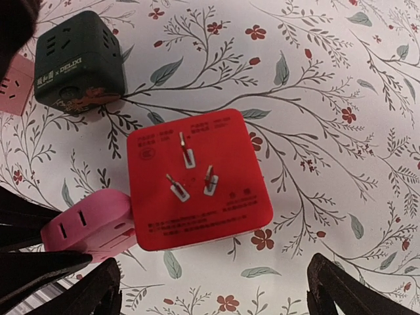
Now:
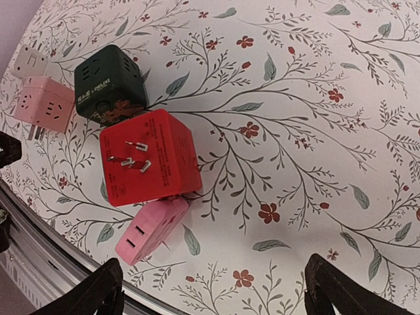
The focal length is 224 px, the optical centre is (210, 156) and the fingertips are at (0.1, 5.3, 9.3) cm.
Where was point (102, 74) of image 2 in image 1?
[72, 50]
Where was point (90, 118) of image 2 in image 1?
[52, 106]
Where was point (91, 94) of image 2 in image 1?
[55, 76]
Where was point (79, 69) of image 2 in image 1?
[43, 39]
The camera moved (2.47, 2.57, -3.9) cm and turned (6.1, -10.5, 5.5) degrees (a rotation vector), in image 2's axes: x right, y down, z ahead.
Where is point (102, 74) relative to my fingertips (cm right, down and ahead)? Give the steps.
In image 1: (72, 50)
Lens distortion: too large to triangulate
Depth by eye ≈ 17.5 cm
Right of the camera ≈ -9.7 cm
Down from the camera ≈ -7.3 cm
Offset = (right, down, depth) - fingertips = (-9.7, -7.3, 17.5) - (0.1, 5.3, 9.3) = (-9.8, -12.6, 8.2) cm
Would closing now pinch that exact spot? no
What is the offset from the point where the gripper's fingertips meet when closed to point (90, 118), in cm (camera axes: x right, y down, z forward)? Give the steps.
In image 1: (52, 106)
Lens distortion: noticeable, but triangulation still works here
With the camera's turn undone = (52, 106) rotated by (-6.1, 10.5, -5.5) degrees = (106, 146)
Parallax in y = 146 - 118 = 28 px
Pixels from centre = 146 - 156 = -10 px
Depth = (focal length × move down - pixels from centre × move ahead) / parallax = (224 × 2.57 - (-10) × (-3.9)) / 28 = (575.68 - 39) / 28 = 536.68 / 28 = 19.2 cm
Right of the camera ≈ -11.5 cm
Down from the camera ≈ -3.6 cm
Offset = (right, down, depth) - fingertips = (-11.5, -3.6, 19.2) - (0.1, 5.3, 9.3) = (-11.6, -8.9, 9.9) cm
Would closing now pinch that exact spot? no
